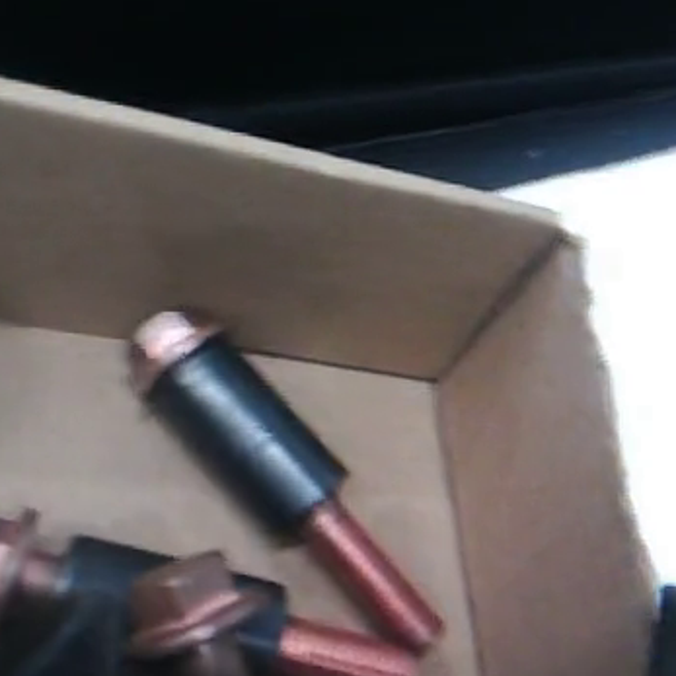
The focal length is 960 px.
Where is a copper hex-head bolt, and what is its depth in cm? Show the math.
Location: (187, 373)
Opposite edges: (143, 324), (442, 630)
Size in pixels = sqrt((442 - 143)**2 + (630 - 324)**2) = 428 px
Real size ~ 7.4 cm
Distance = focal length * real size / size in pixels = 960 * 7.4 / 428 = 16.6 cm
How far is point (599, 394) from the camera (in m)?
0.150
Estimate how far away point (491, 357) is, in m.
0.182
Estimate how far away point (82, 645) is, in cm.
9.3
